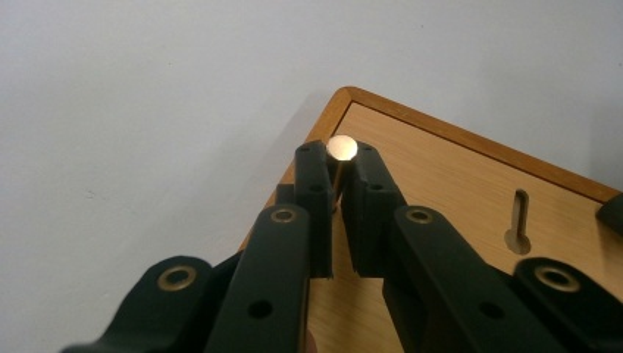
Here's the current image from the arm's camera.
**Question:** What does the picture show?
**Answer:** Black gripper fingers hold a small, shiny round-topped piece above a wooden board with a raised rim and a keyhole-shaped slot, on a pale surface.

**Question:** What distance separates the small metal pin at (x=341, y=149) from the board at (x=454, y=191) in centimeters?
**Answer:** 6.3 centimetres

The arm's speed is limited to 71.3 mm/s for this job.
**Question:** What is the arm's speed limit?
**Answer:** 71.3 mm/s

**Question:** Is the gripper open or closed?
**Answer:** It is nearly closed, with its fingertips close together around something small.

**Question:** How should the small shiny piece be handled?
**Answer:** Grip it gently and keep it straight so it doesn't slip or tilt.

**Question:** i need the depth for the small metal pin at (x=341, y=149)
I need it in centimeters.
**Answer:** 9.6 centimetres

